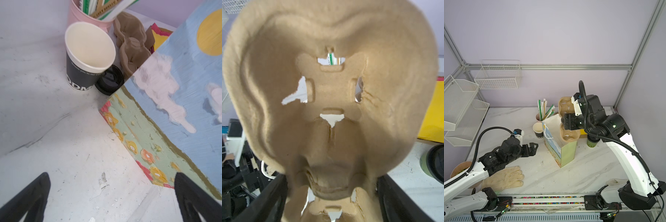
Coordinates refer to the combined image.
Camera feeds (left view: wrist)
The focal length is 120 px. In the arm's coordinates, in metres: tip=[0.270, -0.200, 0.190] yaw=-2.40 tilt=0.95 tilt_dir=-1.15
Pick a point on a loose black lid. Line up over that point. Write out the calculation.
Loose black lid: at (109, 80)
Where the gripper would land: (75, 173)
Gap right in the image: about 0.059 m
Gap up in the image: about 0.201 m
Image right, in the arm's axes = (cos(yaw), sin(yaw)) = (cos(-2.40), sin(-2.40)) = (-0.737, -0.675)
Image up, in the arm's axes = (-sin(yaw), cos(yaw)) = (0.675, -0.737)
Move = gap right * image right + gap up * image up = 0.059 * (-0.737, -0.675) + 0.201 * (0.675, -0.737) = (0.092, -0.188) m
Target = tip + move = (0.270, -0.200) + (0.092, -0.188) = (0.362, -0.388) m
Length of the move = sqrt(0.092^2 + (-0.188)^2) = 0.209 m
Already lined up (within 0.02 m)? 0.209 >= 0.02, so no
